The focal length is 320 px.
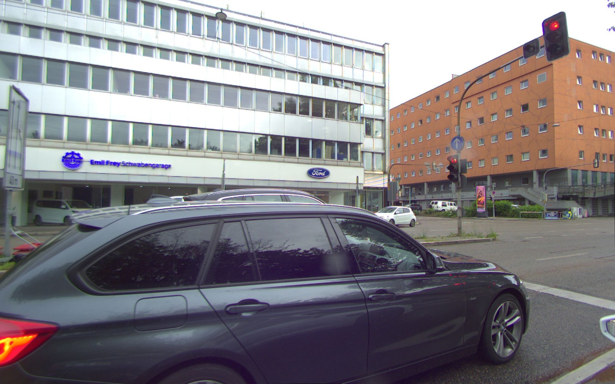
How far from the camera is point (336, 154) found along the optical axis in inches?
1123

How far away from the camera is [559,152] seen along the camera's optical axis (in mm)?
49755

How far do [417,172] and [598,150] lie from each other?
32792mm

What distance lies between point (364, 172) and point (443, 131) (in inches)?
1788

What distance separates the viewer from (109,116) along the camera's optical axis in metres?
21.6

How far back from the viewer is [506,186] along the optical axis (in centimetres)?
5297

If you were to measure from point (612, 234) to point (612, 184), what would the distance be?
47.3 meters

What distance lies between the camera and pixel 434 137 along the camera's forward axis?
236ft

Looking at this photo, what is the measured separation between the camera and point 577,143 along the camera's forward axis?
51.5 metres

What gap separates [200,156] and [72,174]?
8.11 m

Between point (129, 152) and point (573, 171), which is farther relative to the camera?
point (573, 171)

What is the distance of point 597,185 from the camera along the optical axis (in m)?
47.5

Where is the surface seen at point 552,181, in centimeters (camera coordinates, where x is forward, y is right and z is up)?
(5176, 3973, 200)

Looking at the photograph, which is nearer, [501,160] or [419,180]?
[501,160]

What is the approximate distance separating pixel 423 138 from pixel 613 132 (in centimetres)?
3305

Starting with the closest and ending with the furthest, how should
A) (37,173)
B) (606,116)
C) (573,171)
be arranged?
(37,173) < (573,171) < (606,116)

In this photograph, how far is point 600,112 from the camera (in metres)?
54.3

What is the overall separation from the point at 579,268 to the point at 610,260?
2224mm

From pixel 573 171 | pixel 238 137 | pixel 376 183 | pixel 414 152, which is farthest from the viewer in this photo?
pixel 414 152

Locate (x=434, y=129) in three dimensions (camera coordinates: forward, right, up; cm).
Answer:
(7225, 2859, 1429)

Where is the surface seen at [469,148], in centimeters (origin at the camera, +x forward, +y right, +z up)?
(6317, 3197, 876)

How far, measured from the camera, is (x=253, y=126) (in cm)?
2527

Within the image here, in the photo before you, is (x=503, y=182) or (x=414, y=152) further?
(x=414, y=152)
